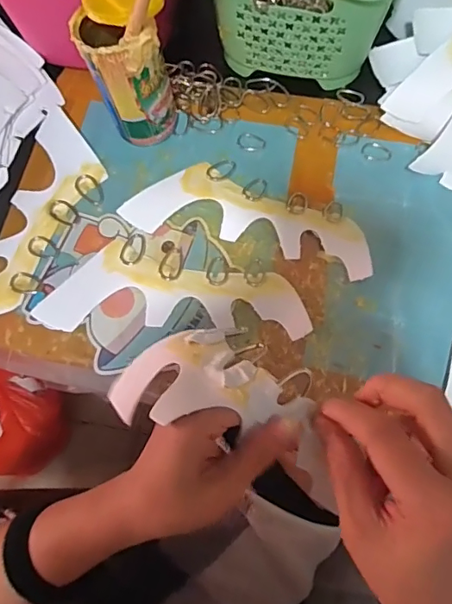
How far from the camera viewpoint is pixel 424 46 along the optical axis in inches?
18.89

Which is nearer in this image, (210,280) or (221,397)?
(221,397)

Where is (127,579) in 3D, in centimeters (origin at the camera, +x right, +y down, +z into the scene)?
(-8.1, 22.9, 41.2)

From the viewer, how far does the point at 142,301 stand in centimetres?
44.1

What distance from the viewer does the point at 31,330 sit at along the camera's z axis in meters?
0.437

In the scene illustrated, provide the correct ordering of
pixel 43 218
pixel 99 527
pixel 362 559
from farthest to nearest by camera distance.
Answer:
pixel 43 218, pixel 99 527, pixel 362 559

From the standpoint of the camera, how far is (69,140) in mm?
495

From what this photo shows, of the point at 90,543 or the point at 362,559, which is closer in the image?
the point at 362,559

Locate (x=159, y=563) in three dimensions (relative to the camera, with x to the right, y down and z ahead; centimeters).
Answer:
(-5.6, 21.7, 41.4)

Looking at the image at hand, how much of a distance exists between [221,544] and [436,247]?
318 mm

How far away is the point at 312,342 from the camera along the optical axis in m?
0.425

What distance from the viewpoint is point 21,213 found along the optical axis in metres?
0.475

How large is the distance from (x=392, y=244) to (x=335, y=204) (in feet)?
0.215

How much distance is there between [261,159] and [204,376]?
0.943ft

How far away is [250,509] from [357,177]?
319mm

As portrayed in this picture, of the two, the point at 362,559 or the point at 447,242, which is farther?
the point at 447,242

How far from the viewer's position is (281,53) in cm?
48.2

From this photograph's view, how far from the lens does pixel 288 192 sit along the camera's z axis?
18.73 inches

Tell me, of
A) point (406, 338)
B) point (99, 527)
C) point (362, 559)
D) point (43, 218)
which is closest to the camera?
point (362, 559)

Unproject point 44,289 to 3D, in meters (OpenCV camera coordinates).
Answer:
(-0.165, -0.011, 0.449)

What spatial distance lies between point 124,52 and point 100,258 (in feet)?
0.573

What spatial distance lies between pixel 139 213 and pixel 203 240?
0.067 metres

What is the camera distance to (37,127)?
1.681 feet
